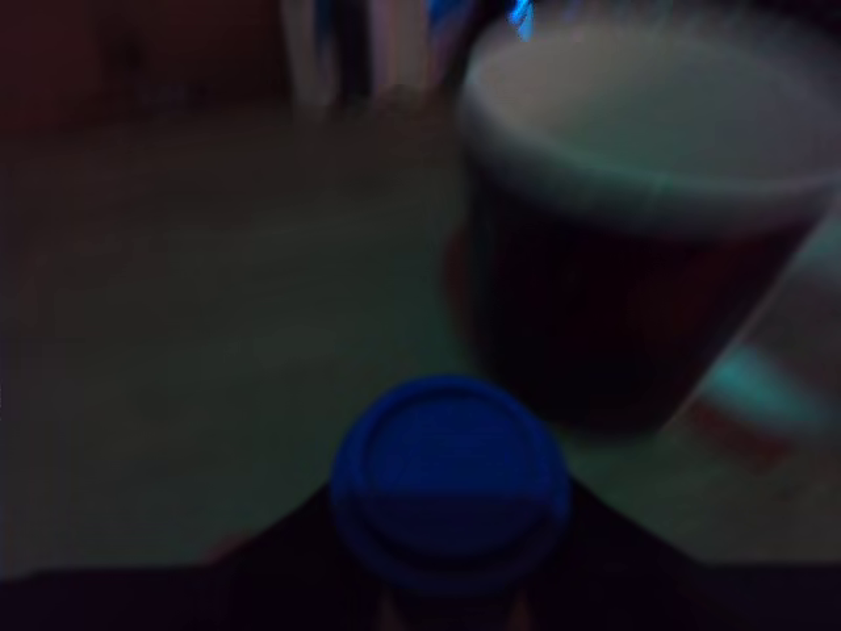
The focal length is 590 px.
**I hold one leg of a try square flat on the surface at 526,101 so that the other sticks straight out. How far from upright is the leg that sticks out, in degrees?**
81 deg

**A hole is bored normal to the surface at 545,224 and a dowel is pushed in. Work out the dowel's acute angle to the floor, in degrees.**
1 deg

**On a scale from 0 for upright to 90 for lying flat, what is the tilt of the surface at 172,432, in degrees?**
90 deg

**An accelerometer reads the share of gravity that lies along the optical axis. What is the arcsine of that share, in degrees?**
48 deg

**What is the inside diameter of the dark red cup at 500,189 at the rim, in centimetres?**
7.6 centimetres

